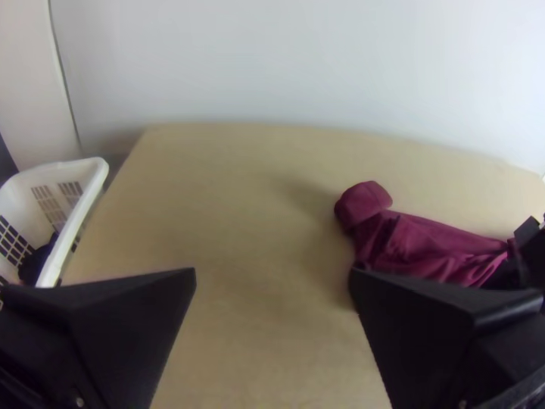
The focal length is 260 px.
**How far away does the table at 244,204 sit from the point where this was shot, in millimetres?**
Approximately 374 mm.

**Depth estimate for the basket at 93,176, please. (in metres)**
It's about 0.374 m away.

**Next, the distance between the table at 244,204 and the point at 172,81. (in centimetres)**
The distance is about 40.7 cm.

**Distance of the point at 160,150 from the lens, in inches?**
About 18.2 in from the camera.

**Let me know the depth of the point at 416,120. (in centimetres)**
59.6 cm, roughly.

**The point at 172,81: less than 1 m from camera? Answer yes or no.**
Yes.

